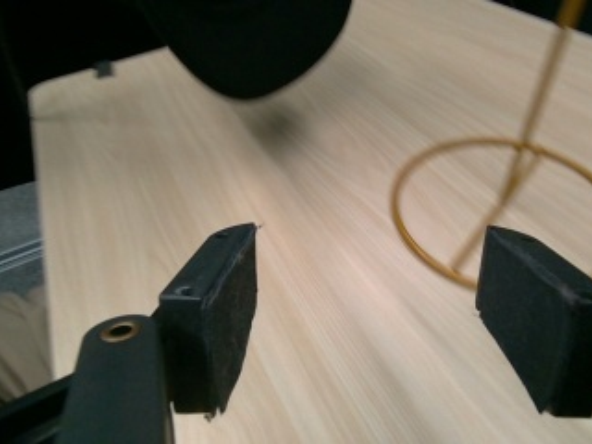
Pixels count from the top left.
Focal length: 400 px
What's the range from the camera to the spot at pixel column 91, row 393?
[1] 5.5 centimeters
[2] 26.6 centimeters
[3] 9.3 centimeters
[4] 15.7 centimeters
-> [1] 5.5 centimeters
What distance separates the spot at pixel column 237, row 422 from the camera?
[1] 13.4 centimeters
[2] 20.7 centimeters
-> [2] 20.7 centimeters
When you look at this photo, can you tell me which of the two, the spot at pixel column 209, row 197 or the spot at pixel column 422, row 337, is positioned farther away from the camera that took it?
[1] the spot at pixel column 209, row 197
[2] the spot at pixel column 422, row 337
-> [1] the spot at pixel column 209, row 197
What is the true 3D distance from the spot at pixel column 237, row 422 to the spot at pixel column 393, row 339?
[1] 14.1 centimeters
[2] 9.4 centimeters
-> [2] 9.4 centimeters
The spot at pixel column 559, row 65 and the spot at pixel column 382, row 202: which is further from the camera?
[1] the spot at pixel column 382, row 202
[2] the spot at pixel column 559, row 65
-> [2] the spot at pixel column 559, row 65
